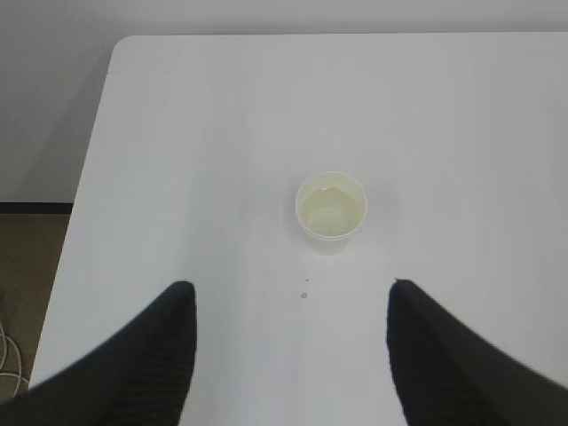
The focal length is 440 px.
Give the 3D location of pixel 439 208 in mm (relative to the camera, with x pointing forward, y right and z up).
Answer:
(523, 186, -11)

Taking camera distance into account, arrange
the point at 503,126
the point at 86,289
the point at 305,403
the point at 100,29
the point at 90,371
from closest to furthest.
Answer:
the point at 90,371 < the point at 305,403 < the point at 86,289 < the point at 503,126 < the point at 100,29

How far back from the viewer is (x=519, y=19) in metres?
0.636

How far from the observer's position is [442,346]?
8.5cm

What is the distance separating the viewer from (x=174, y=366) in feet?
0.328

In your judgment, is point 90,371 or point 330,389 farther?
point 330,389

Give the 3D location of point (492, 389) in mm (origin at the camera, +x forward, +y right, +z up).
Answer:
(70, 33, -30)

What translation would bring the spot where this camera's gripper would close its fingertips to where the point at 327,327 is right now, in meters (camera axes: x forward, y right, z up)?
(0.349, 0.045, -0.107)

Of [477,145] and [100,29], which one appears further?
[100,29]

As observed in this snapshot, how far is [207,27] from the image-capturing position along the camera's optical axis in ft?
2.209

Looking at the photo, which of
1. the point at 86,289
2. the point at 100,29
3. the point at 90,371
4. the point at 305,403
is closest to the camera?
the point at 90,371

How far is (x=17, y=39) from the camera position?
2.321ft

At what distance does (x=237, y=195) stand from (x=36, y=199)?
109.9cm

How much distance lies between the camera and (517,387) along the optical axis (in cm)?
7.1

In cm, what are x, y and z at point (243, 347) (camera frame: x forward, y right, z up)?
(46.4, -4.3, -15.8)

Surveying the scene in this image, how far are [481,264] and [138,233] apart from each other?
39.9 cm

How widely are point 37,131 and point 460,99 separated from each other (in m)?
0.874

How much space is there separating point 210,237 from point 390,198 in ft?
0.728

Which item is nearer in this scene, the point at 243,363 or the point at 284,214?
the point at 243,363

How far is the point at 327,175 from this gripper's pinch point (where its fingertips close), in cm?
34.3

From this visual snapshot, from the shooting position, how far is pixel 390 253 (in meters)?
0.502

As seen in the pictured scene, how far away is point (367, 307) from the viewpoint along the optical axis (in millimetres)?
476

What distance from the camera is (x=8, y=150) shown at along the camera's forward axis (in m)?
1.073

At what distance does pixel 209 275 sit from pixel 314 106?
26.7cm

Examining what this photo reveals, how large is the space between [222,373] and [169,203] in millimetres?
211

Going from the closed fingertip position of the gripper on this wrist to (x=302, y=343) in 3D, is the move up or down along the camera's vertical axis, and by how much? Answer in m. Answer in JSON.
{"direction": "down", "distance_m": 0.122}

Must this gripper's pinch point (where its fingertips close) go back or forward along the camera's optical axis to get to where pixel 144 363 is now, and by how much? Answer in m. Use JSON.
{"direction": "back", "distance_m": 0.039}
